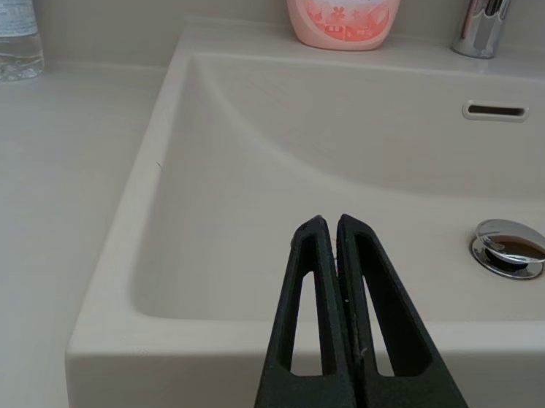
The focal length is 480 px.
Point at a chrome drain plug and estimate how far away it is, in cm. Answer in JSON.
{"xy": [511, 249], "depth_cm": 40.5}
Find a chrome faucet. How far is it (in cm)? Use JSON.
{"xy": [482, 41], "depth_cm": 47.5}
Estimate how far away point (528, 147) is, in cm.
46.7
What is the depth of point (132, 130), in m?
0.394
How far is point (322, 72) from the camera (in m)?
0.422
